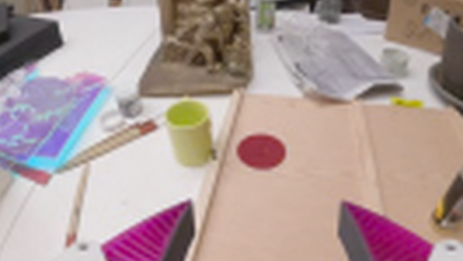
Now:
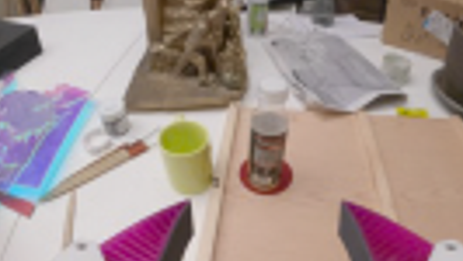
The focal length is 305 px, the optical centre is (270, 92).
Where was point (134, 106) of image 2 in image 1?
[146, 91]
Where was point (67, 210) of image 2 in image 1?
[80, 180]
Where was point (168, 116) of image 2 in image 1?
[177, 99]
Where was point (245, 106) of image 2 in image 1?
[248, 92]
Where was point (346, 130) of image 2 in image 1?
[340, 116]
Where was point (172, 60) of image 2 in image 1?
[183, 51]
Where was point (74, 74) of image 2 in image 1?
[93, 64]
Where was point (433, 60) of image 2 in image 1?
[433, 56]
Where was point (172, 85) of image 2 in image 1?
[182, 73]
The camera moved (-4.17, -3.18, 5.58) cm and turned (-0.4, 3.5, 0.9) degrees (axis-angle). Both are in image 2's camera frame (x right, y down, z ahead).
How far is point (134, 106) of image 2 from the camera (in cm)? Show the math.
Same point in image 1: (146, 91)
Lens distortion: too large to triangulate
Depth by eye ≈ 60.0 cm
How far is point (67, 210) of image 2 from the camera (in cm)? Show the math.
Same point in image 1: (80, 180)
Lens distortion: too large to triangulate
Depth by eye ≈ 38.4 cm
